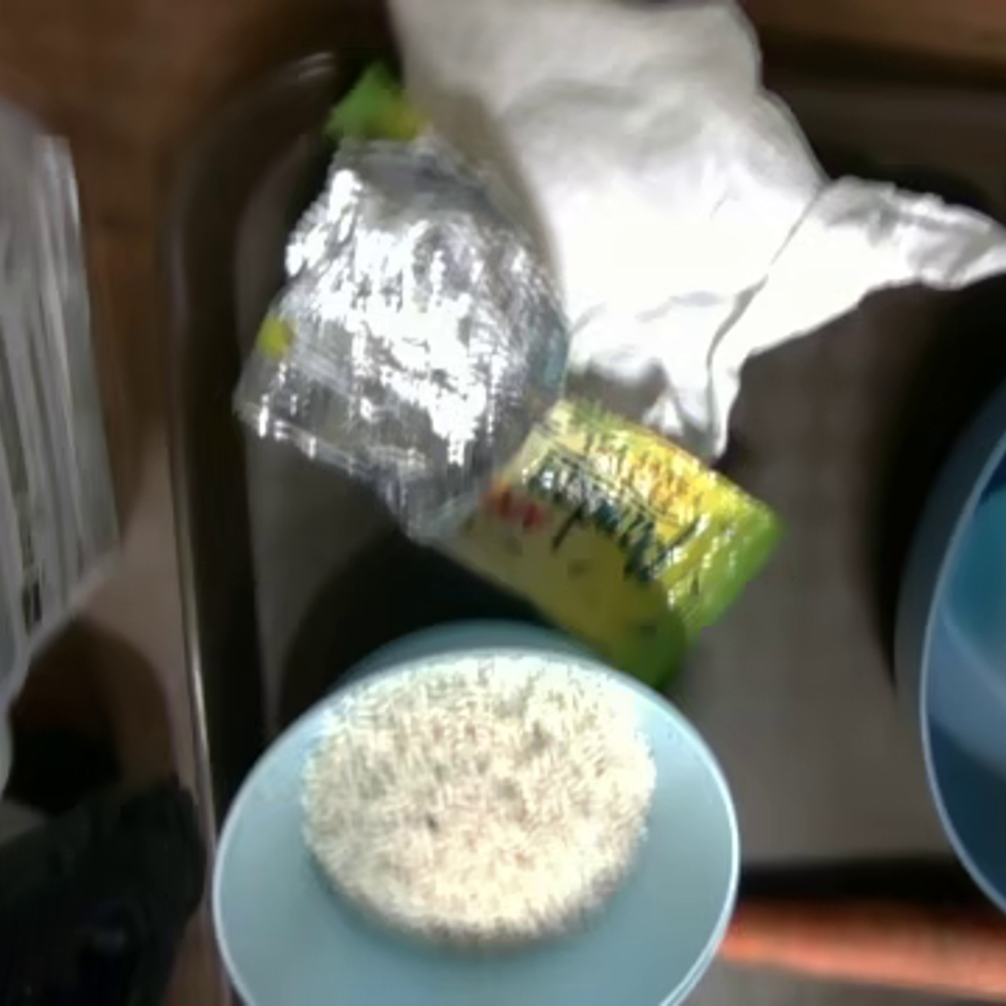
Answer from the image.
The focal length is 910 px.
When passing the white tissue over to the silver wrapper, does the object travel rightward in the photo? -> no
For a viewer looking at a mirror reflection of this photo, which item sits on the left-hand side, the white tissue or the silver wrapper? -> the white tissue
Say someone nudges the light blue cup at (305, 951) straight away from the middle of the picture. Would it slide right or left? -> left
